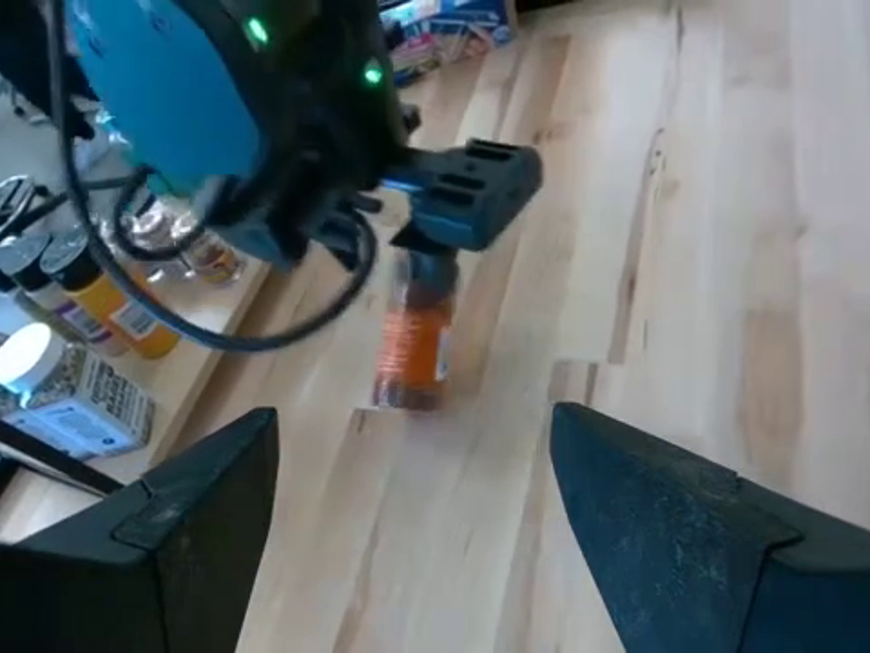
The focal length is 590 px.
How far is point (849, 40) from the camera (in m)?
0.45
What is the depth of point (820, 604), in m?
0.05
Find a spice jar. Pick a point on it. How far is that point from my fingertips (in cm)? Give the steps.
Where the fingertips would meet: at (408, 435), depth ≈ 11.0 cm
Spice jar: at (69, 263), depth ≈ 40.4 cm
Forward = object depth - fingertip depth = 40.4 - 11.0 = 29.4 cm
Right of the fingertips ≈ -20.6 cm
Down from the fingertips ≈ -6.6 cm
Distance = sqrt(forward^2 + right^2 + down^2) = sqrt(29.4^2 + (-20.6)^2 + (-6.6)^2) = 36.5 cm
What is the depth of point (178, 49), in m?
0.17
